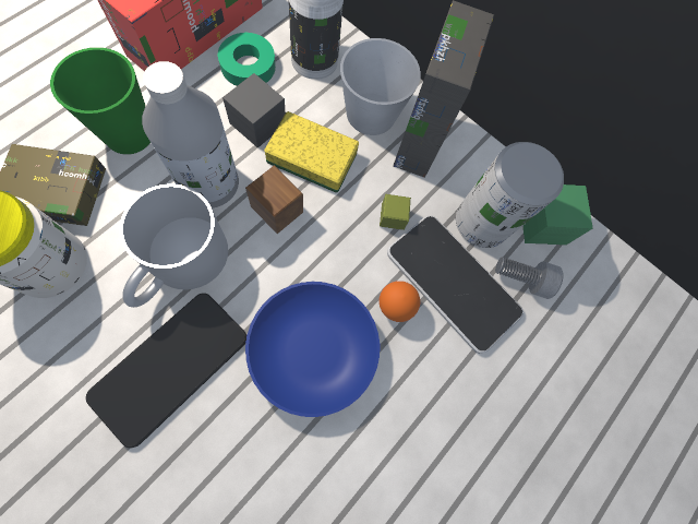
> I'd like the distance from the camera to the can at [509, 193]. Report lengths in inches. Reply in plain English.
The depth is 15.6 inches.
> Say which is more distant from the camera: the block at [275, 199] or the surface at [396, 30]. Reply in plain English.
The surface at [396, 30] is further away.
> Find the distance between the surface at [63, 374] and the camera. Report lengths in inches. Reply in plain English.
Depth: 16.8 inches.
